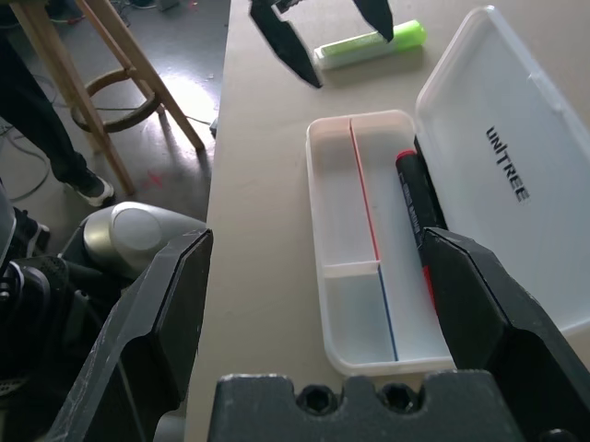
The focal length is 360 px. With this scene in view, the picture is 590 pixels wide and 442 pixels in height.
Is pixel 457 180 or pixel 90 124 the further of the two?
pixel 90 124

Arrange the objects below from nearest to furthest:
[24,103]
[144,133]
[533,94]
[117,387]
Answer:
[117,387] < [533,94] < [24,103] < [144,133]

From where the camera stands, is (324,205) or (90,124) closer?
(324,205)

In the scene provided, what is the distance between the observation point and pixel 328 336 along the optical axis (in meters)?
0.21

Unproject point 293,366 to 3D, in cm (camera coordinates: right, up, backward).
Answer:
(0.3, -8.5, -21.1)

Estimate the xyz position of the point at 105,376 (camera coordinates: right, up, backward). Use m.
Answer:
(-0.035, -0.029, -0.068)

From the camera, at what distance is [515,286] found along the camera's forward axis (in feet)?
0.27

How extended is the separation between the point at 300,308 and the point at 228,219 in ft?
0.30

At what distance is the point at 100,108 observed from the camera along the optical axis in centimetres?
151.1

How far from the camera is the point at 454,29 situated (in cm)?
37.5

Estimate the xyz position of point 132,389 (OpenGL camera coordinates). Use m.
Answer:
(-0.032, -0.034, -0.074)

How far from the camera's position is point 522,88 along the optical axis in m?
0.19

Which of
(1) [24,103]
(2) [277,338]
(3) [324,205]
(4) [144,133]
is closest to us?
(2) [277,338]

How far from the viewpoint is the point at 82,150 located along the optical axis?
141.5cm

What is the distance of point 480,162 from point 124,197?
1246mm

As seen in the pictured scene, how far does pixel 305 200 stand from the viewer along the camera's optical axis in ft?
0.91

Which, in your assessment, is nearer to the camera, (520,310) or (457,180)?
(520,310)

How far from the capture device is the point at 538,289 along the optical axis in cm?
16.8

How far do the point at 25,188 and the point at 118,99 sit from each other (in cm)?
50.9

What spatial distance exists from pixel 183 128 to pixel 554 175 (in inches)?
47.31

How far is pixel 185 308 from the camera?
0.316 ft

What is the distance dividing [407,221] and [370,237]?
28 mm

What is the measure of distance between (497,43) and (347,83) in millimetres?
157
